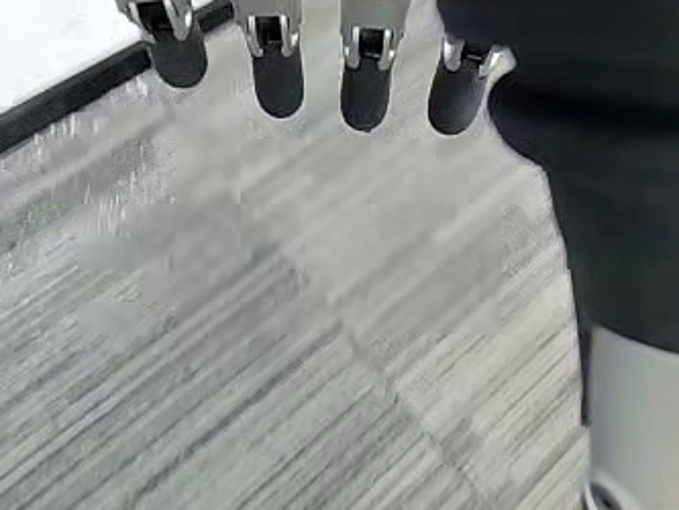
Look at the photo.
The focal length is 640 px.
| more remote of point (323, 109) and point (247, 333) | Point (323, 109). |
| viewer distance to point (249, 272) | 61.3 cm. |
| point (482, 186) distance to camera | 71.5 cm. |
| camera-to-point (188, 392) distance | 56.8 cm. |
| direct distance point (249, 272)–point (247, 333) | 6.0 cm. |
